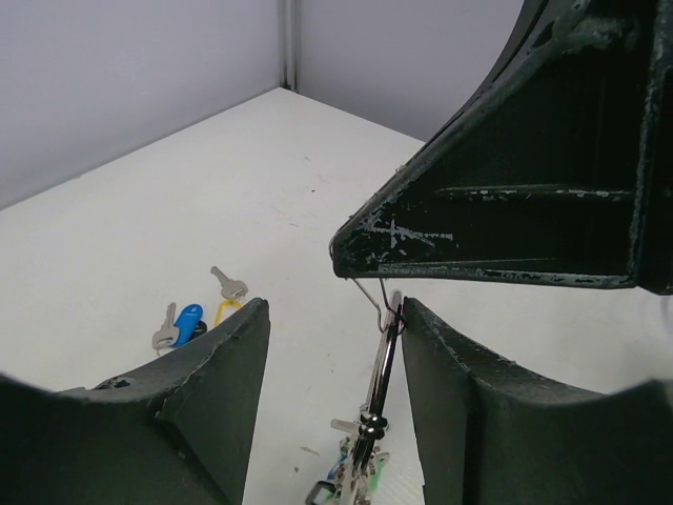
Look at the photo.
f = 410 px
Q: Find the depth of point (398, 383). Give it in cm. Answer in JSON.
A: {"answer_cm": 36.0}
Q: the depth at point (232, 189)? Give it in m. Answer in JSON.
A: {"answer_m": 0.542}
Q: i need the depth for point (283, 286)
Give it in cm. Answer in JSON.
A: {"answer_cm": 43.0}
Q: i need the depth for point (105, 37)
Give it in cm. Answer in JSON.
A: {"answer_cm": 52.2}
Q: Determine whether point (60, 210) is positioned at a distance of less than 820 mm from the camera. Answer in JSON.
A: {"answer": true}
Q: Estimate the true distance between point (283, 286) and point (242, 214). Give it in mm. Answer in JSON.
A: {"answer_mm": 131}
